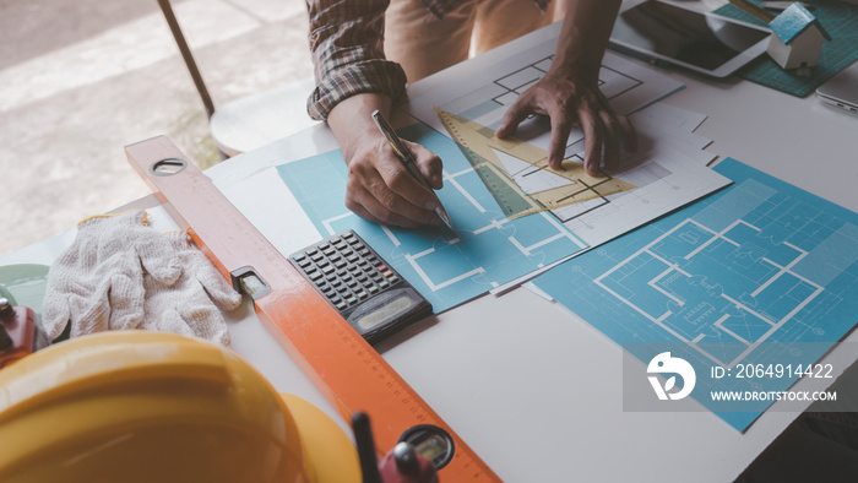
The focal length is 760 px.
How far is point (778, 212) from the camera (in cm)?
80.2
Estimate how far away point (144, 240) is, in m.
0.772
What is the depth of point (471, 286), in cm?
75.3
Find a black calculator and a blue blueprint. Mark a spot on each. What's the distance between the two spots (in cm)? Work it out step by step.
Black calculator: at (360, 286), depth ≈ 74.5 cm
Blue blueprint: at (436, 247), depth ≈ 80.3 cm
Gap across the image ≈ 8.4 cm
Depth gap = 80.3 - 74.5 = 5.8 cm
Straight-line distance = √(gap across the image² + depth gap²) = √(8.4² + 5.8²) = 10.2 cm
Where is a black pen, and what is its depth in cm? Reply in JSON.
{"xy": [407, 159], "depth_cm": 81.5}
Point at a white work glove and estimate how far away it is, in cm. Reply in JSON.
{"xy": [106, 275], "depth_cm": 73.1}
